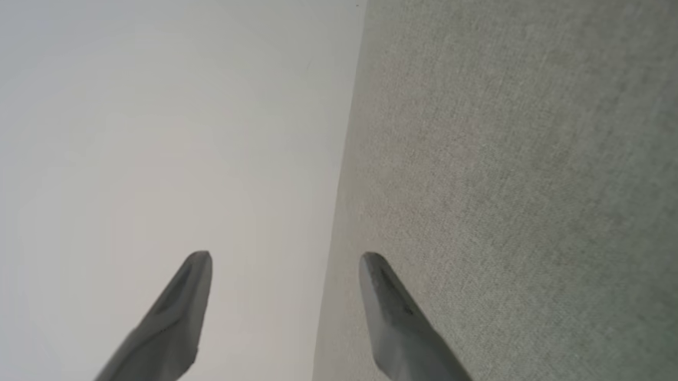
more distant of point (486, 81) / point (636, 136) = Point (486, 81).
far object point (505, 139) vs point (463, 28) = Point (463, 28).
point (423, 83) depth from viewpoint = 23.8 centimeters.
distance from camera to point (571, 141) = 14.1 centimeters.
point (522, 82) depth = 16.1 centimeters.
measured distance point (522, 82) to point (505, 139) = 2.3 centimeters.
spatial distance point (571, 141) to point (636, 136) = 2.2 centimeters.
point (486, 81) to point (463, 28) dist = 3.5 centimeters.
